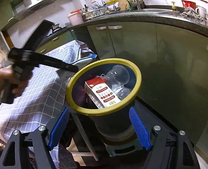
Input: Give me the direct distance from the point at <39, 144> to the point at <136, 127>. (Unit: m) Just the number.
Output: 0.092
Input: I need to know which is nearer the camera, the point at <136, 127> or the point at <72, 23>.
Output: point at <136, 127>
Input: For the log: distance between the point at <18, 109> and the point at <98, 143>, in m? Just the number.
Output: 0.713
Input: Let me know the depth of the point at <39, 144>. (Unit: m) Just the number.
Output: 0.049
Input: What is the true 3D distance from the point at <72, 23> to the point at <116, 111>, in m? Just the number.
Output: 1.518
